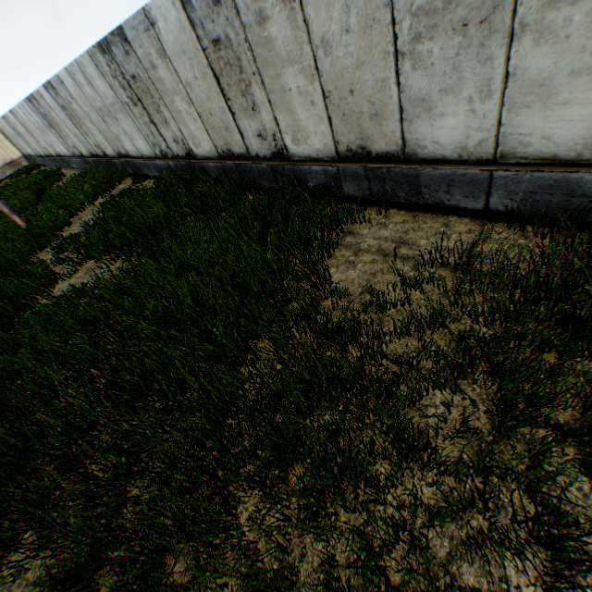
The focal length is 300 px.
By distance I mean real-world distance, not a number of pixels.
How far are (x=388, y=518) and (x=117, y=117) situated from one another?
1229 cm

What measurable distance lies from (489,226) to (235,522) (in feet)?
15.8

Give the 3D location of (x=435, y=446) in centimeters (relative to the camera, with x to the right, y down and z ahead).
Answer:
(116, 125, 247)

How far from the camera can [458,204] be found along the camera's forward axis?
4410 millimetres

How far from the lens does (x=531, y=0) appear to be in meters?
2.64

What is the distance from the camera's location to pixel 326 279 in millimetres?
4566

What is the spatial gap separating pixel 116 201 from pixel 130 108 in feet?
10.2

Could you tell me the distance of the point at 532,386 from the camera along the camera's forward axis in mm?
2578

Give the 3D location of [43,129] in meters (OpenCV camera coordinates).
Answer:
(-14.02, -9.24, 16.47)

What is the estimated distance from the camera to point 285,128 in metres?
5.48

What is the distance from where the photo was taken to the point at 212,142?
23.9ft

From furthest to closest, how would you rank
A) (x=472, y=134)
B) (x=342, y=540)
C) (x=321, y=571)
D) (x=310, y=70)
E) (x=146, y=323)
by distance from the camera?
(x=146, y=323) → (x=310, y=70) → (x=472, y=134) → (x=342, y=540) → (x=321, y=571)

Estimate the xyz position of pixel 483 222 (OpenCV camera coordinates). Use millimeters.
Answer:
(2744, -1077, 4336)

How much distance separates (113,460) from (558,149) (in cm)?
614

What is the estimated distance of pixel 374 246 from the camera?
478 centimetres

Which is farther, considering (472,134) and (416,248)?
(416,248)

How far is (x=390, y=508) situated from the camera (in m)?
2.53

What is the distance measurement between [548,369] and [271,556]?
2.96 meters

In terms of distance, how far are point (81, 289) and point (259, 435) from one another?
597 cm

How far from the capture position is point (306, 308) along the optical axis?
14.0 ft

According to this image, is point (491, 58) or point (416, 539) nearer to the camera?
point (416, 539)

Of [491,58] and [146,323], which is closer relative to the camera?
[491,58]

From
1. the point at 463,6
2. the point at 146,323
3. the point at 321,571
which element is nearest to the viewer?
the point at 321,571
